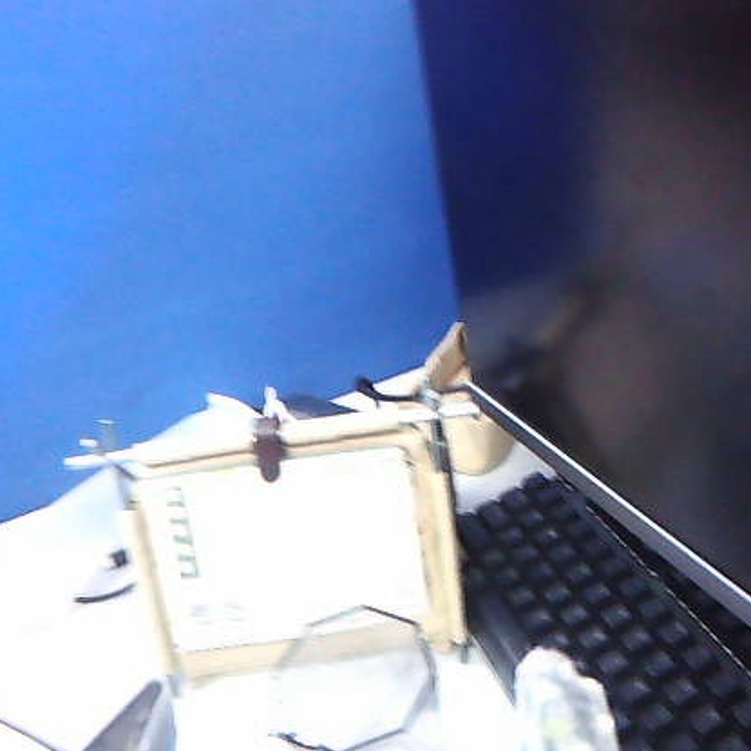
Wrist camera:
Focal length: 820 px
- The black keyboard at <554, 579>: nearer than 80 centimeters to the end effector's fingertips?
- yep
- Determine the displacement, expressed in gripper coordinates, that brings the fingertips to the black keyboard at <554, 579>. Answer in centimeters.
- 8.5 centimeters to the right; 30.0 centimeters down; 31.0 centimeters forward
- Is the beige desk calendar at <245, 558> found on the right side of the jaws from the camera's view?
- nope
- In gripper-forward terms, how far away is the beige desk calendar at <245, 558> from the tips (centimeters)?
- 30.9 centimeters
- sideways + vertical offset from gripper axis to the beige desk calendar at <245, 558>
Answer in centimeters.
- 10.8 centimeters to the left; 28.4 centimeters down
